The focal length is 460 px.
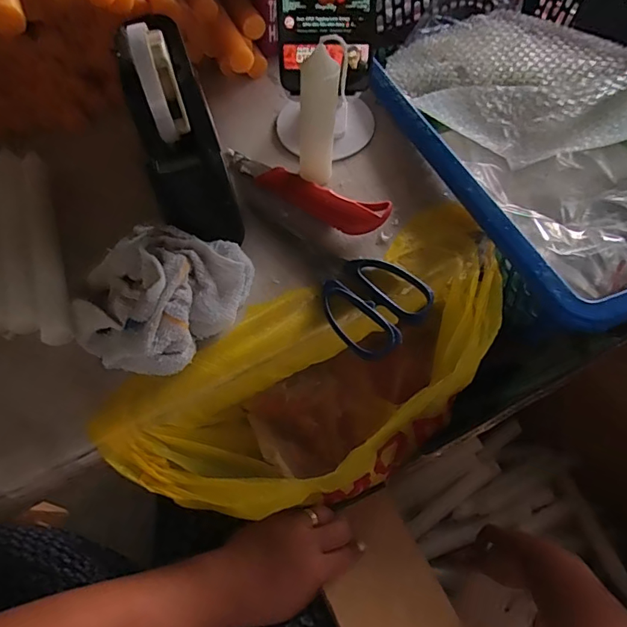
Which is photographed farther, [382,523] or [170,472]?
[382,523]

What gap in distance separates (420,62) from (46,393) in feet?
1.775

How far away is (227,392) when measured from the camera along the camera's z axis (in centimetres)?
36.4

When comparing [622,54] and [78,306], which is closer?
[78,306]

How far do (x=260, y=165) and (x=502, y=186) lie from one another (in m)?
0.255

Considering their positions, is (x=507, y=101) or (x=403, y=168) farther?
(x=507, y=101)

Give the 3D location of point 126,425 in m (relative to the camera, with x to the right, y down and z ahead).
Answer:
(-0.137, 0.082, 0.340)

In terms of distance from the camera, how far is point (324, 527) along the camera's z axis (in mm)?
392

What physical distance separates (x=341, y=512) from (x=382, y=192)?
0.309 meters

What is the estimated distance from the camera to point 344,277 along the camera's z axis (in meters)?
0.378

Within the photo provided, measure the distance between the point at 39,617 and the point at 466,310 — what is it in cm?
38.3

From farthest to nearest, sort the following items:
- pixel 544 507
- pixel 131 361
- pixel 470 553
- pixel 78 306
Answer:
pixel 544 507, pixel 470 553, pixel 78 306, pixel 131 361

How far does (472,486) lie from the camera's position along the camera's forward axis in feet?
2.178

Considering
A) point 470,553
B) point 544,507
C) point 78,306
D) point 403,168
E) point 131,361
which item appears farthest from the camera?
point 544,507

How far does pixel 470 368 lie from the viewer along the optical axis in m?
0.434

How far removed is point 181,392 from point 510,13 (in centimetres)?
61.0

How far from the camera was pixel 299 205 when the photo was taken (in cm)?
41.0

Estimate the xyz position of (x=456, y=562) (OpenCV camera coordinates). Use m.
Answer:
(0.179, 0.312, 0.582)

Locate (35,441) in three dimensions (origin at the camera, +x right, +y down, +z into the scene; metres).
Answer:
(-0.201, 0.093, 0.335)

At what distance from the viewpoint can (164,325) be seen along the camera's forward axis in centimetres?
32.8

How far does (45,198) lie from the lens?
0.417 meters

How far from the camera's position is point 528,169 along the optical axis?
1.619 ft

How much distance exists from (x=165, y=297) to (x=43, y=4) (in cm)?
29.2
